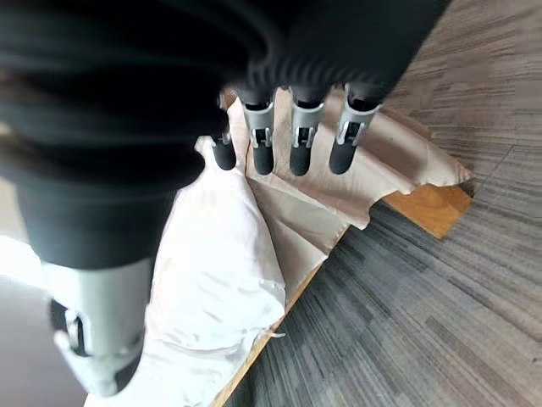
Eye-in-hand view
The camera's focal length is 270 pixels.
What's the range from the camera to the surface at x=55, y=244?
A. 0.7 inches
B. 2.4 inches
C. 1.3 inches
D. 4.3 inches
B.

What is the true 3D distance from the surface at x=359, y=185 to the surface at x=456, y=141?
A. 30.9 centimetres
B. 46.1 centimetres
B.

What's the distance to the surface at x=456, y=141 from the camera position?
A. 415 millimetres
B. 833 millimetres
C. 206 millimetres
B.

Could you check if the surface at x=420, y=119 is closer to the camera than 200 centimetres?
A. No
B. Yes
B.

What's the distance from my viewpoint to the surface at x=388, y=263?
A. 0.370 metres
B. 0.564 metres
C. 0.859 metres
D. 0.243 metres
C.

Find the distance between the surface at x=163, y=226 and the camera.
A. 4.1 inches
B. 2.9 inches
B.

